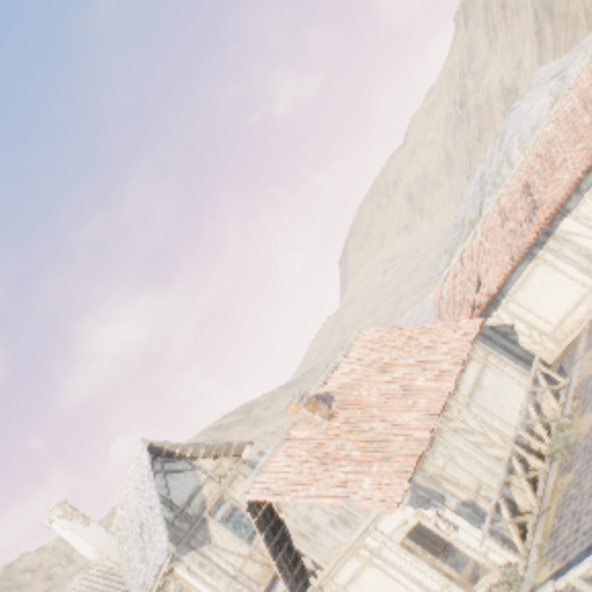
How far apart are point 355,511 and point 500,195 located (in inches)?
495

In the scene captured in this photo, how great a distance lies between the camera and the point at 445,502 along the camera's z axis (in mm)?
14480

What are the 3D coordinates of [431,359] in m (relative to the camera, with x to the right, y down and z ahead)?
(3.86, 1.81, 18.62)

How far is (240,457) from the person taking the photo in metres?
23.6

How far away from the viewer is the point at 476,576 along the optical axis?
16446mm

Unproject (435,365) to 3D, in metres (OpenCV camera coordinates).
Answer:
(3.89, 1.94, 18.18)

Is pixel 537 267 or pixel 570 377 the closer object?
pixel 570 377

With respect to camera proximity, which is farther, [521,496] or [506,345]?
[506,345]

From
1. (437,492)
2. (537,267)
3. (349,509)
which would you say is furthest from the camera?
(537,267)

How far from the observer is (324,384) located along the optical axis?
64.5 feet

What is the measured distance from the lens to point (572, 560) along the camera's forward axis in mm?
12079

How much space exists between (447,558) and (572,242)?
10225 millimetres

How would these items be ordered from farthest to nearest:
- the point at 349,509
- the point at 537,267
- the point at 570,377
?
1. the point at 537,267
2. the point at 570,377
3. the point at 349,509

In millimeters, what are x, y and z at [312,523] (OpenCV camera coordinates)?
(439, 5839, 16888)

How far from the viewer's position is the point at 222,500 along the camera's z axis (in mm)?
22107

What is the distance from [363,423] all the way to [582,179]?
9392 millimetres

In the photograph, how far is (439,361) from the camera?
720 inches

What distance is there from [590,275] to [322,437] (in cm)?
974

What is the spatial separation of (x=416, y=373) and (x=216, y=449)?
848 cm

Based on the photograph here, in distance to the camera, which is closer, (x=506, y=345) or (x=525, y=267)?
(x=525, y=267)

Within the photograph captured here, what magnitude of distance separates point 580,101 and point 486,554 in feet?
42.9

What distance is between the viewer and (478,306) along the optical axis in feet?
70.2

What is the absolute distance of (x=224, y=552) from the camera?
68.6 ft
